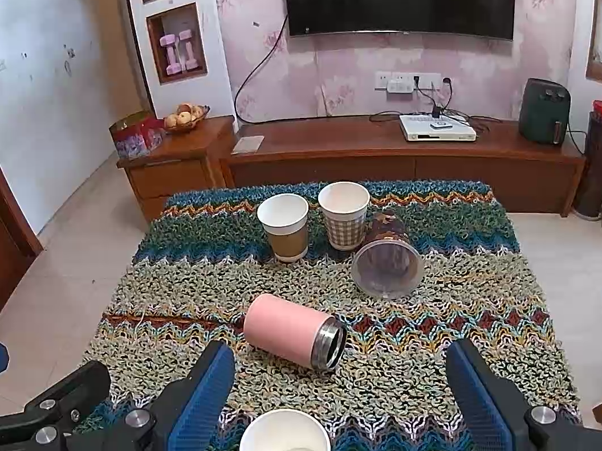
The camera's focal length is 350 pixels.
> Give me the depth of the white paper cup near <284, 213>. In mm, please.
482 millimetres
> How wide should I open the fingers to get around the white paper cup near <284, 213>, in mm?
61 millimetres
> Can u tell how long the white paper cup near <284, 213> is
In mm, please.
101 millimetres
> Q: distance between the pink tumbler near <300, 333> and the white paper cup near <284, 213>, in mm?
190 millimetres
